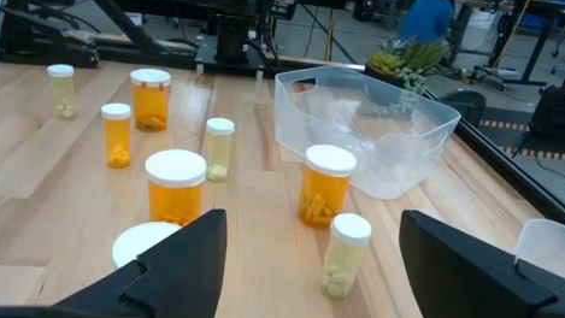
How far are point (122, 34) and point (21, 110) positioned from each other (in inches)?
12.38

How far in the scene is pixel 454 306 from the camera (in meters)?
0.079

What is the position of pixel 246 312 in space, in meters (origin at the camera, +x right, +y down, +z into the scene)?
(-0.026, 0.108, 0.275)

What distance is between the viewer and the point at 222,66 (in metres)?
0.698

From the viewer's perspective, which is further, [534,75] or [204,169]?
[534,75]

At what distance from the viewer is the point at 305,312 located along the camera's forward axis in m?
0.282

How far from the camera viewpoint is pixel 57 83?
18.56 inches

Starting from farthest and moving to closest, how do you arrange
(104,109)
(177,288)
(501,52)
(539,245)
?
(501,52) → (104,109) → (539,245) → (177,288)

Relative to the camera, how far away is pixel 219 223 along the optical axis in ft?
0.312

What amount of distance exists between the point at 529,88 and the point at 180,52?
386.6cm

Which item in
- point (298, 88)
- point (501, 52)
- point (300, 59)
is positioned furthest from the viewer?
point (501, 52)

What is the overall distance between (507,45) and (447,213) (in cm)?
410.1

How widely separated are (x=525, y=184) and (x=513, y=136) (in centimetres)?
245.1

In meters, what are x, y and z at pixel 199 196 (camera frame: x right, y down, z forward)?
(-0.066, 0.030, 0.311)

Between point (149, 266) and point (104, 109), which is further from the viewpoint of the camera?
point (104, 109)

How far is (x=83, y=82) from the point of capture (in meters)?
0.600

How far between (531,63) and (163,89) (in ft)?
12.900

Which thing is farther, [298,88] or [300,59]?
[300,59]

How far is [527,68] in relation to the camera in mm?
3508

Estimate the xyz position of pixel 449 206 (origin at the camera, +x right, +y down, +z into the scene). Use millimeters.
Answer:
(183, 52, 425)

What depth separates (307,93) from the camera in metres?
0.573

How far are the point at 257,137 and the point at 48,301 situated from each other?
308 mm

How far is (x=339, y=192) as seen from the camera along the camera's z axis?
352mm
